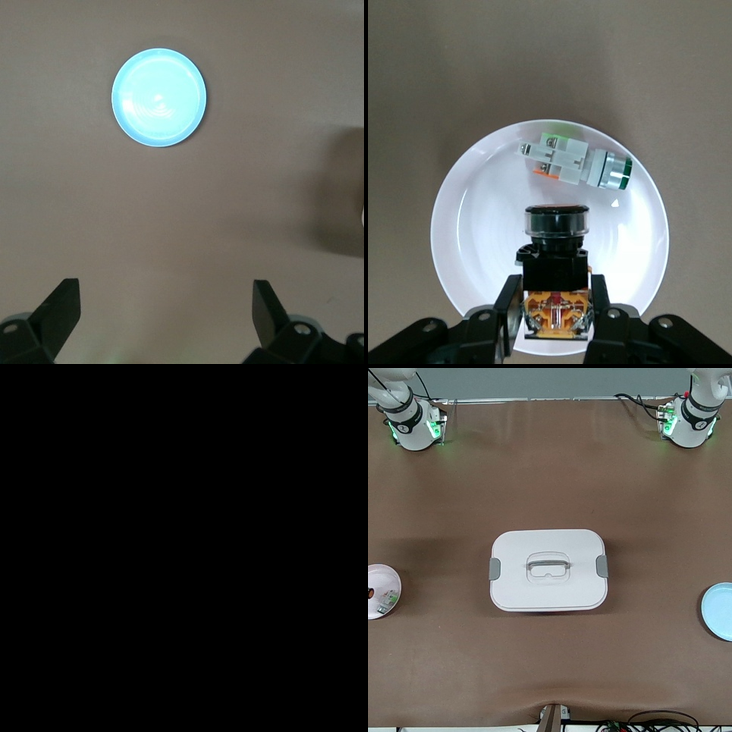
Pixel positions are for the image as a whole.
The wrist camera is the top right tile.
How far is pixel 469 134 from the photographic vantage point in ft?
0.82

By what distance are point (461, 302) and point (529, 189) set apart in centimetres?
10.6

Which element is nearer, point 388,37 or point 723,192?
point 723,192

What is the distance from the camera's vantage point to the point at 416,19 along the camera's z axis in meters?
0.25

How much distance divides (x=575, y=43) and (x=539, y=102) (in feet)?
0.18

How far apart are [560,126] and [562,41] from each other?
0.07 meters

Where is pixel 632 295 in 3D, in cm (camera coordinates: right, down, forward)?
(6.6, 9.1, 23.0)

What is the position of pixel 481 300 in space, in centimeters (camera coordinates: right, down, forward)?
(-5.7, 9.9, 24.9)

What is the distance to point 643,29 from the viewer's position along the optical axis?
0.734 ft

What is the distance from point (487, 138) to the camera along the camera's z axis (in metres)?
0.23

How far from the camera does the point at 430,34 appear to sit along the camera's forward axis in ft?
0.81

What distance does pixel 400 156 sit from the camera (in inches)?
10.16

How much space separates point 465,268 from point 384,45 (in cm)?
19.6

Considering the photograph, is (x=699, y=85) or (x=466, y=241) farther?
(x=466, y=241)

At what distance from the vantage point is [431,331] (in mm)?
109

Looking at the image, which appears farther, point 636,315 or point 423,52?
point 423,52

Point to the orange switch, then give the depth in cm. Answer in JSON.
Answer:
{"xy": [556, 267], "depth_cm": 14.6}

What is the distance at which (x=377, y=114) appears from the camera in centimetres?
25.8
